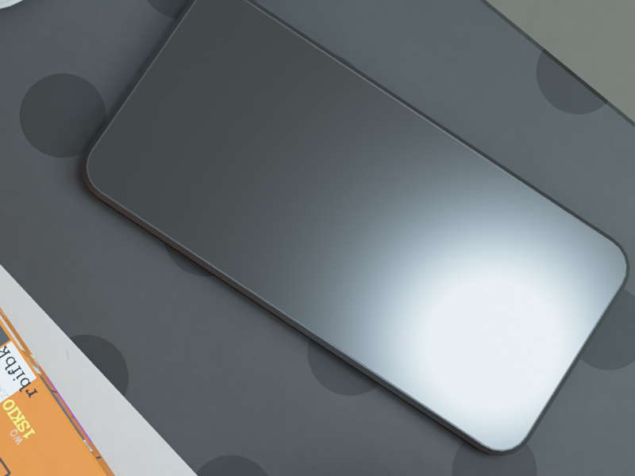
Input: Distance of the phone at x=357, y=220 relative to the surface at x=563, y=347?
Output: Straight line: 7.4cm.
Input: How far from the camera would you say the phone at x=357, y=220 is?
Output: It's about 49.1cm away.
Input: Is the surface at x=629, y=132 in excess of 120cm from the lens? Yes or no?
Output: no
